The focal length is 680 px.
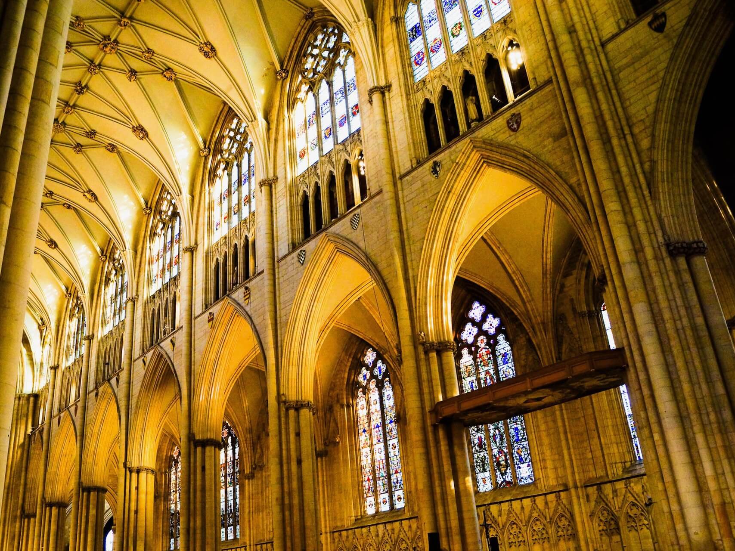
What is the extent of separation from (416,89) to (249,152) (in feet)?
23.6

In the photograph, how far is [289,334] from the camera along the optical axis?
15427 mm

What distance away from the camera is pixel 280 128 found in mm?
17910

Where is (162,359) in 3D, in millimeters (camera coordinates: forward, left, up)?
(20827, 6204, -2532)

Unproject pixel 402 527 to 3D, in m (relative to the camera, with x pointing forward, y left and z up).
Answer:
(16.83, -0.87, -6.20)

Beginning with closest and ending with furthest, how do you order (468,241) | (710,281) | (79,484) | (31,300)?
1. (710,281)
2. (468,241)
3. (79,484)
4. (31,300)

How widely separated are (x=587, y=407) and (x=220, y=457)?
42.1 ft

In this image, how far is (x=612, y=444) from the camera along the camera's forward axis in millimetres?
14314

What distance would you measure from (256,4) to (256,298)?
24.4 feet

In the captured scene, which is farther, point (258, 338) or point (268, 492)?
point (268, 492)

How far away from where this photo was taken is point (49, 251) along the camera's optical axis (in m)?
26.6

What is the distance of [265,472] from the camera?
2192 cm

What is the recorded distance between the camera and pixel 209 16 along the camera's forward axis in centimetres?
1758

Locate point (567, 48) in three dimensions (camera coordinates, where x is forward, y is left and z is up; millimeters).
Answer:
(10399, -3071, 3476)

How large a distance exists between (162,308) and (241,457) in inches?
220

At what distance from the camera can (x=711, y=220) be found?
13.7 m

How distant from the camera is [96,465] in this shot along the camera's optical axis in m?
23.5

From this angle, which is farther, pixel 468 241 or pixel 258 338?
pixel 258 338

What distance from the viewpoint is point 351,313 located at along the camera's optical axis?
61.0ft

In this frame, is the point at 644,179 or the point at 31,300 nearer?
the point at 644,179

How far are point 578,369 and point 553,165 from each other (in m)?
3.25

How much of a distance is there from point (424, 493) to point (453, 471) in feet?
1.89

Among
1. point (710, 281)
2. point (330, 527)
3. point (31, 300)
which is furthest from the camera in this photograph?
point (31, 300)
